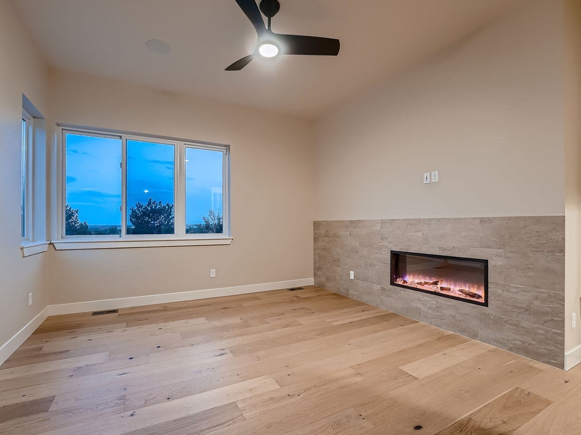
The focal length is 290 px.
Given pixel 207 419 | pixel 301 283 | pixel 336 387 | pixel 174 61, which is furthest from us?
pixel 301 283

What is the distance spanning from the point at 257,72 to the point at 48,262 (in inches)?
126

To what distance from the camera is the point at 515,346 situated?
2.39 meters

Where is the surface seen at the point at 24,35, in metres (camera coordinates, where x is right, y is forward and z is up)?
(-2.40, 2.49, 1.64)

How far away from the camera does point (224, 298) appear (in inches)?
157

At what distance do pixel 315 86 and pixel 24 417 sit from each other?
3.97 metres

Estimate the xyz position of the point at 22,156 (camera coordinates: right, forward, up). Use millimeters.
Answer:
(-2663, 2745, 602)

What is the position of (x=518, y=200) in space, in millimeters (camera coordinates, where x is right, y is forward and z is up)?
(1826, 2400, 138)

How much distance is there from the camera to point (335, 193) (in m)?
4.46

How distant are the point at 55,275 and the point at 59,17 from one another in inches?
103

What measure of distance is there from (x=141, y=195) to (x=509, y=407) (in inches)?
161

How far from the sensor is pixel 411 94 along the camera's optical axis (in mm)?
3279

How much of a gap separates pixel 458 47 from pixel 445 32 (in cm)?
22

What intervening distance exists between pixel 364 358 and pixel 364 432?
2.76 ft

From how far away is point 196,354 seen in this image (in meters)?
2.31

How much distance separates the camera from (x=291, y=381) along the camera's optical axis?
193 cm

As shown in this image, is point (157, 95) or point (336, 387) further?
point (157, 95)

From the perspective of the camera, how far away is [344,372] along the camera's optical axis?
207cm

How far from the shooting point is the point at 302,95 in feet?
13.0

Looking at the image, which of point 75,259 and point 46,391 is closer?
point 46,391

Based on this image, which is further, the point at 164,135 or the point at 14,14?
the point at 164,135

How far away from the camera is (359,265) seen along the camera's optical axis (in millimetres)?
3965

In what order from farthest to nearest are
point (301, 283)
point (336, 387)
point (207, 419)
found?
point (301, 283), point (336, 387), point (207, 419)
